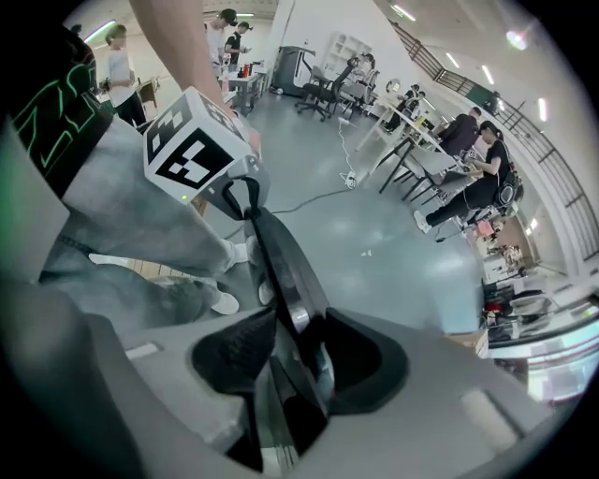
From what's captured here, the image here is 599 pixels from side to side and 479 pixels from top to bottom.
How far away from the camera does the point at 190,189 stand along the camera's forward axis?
0.120 meters

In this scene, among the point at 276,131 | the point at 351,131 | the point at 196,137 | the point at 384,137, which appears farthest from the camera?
the point at 351,131

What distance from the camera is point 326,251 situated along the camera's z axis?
3.102ft

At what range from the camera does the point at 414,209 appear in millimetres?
1536

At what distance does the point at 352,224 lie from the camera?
1105 millimetres

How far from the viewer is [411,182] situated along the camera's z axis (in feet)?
6.074

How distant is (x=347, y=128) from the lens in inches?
81.03

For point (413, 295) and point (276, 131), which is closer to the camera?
point (413, 295)

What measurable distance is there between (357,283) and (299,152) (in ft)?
4.416

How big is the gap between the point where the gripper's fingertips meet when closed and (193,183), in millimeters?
150

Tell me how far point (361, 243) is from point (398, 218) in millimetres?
679

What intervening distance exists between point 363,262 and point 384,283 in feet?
0.778

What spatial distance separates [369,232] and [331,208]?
1.244ft

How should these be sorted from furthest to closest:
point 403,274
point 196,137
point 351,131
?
point 351,131 → point 403,274 → point 196,137

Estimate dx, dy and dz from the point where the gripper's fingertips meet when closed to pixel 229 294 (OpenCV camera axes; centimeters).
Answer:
(-37.8, 23.9, 58.1)

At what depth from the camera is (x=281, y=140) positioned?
137.8 cm

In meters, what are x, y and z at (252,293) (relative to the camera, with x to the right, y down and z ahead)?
(-0.269, 0.291, 0.723)

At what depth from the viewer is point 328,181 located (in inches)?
49.20

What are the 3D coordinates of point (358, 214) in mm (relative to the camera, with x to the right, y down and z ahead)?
(502, -222, 1178)

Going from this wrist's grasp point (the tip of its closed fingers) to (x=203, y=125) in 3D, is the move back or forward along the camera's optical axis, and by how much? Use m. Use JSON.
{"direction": "back", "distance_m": 0.030}

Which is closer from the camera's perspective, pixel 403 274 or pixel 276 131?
pixel 403 274

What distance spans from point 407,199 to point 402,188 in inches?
7.98

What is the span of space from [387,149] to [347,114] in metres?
2.317

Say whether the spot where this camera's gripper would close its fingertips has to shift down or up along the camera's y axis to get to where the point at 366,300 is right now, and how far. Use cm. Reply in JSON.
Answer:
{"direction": "down", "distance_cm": 35.9}

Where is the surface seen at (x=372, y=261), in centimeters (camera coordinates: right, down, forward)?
(54.0, 16.4, 101.2)

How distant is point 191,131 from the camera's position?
7.4 cm

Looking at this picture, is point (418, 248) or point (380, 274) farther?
point (418, 248)
